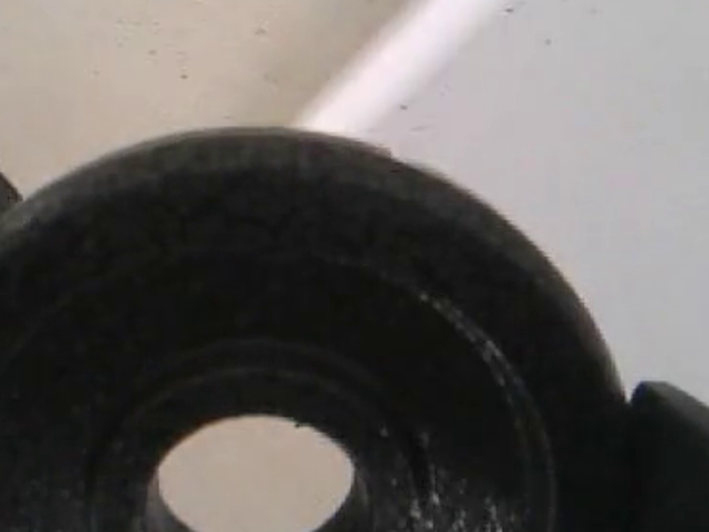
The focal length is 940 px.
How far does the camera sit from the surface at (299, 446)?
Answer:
3.9 inches
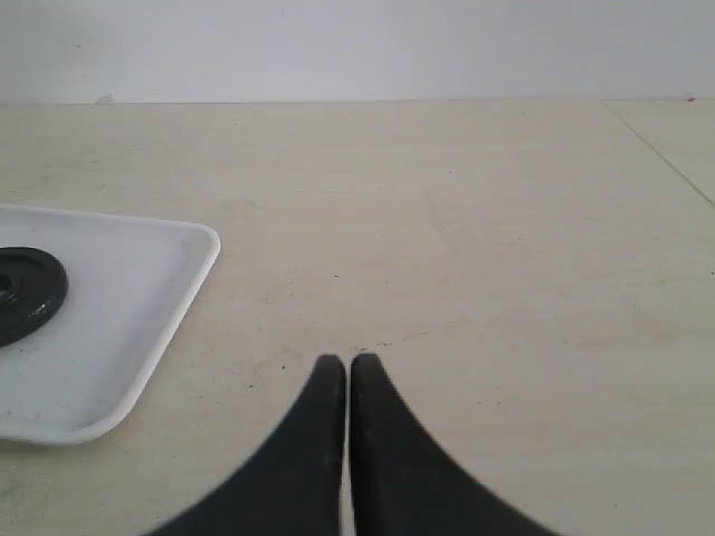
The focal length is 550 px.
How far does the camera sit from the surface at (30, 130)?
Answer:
22.6 inches
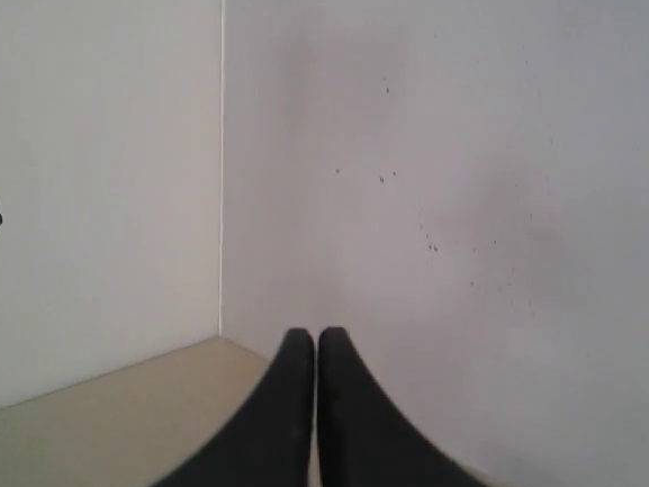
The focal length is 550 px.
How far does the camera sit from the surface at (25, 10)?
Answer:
28.1 inches
